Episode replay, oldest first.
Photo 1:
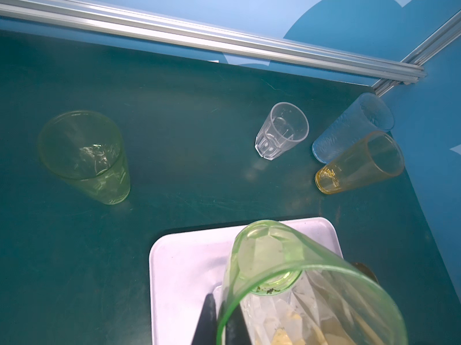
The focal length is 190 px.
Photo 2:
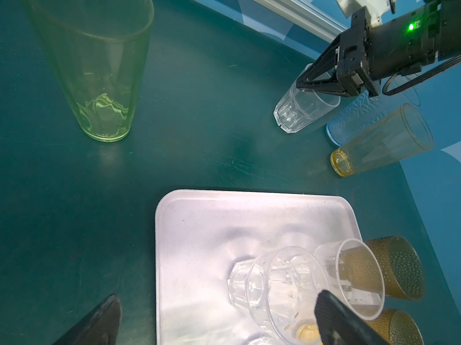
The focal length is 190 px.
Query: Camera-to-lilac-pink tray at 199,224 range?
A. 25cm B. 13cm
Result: A
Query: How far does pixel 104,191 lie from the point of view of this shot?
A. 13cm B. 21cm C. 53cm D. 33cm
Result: B
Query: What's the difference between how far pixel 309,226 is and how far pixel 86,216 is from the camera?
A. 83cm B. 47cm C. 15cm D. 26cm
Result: C
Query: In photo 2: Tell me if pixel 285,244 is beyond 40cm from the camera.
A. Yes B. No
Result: B
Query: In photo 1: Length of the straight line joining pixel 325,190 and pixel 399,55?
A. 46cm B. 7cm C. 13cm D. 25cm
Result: A
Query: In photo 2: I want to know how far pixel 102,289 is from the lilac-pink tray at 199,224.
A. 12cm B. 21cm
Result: A
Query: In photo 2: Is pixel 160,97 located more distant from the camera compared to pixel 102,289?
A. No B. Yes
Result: B
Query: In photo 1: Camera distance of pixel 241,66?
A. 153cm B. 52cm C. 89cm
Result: B
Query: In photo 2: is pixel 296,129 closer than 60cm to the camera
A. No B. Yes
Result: B
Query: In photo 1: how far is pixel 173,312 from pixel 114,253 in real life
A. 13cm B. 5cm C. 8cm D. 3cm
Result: A
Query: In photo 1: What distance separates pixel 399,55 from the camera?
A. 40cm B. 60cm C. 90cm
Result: B
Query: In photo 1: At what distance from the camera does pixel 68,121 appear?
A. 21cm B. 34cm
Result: A
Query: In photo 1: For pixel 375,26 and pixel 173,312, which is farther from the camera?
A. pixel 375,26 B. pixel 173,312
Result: A
